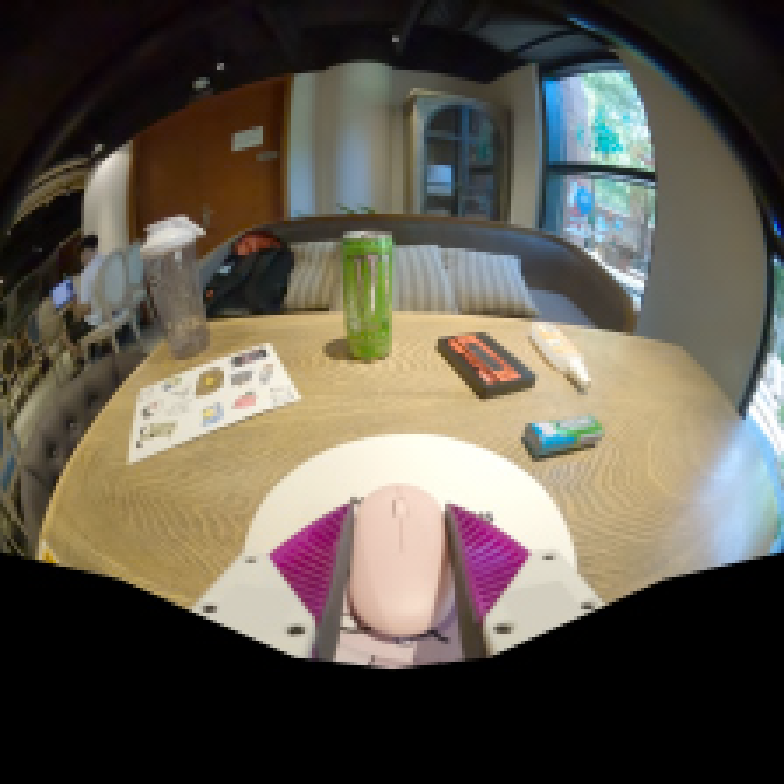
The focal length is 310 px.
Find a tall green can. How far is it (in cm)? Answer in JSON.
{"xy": [365, 253], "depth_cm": 29.6}
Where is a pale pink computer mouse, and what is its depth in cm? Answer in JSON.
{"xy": [400, 582], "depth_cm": 12.5}
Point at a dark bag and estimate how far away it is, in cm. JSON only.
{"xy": [253, 285], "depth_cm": 102.7}
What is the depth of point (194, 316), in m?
0.367
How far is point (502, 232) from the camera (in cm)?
123.1
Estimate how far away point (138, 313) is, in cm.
239.3
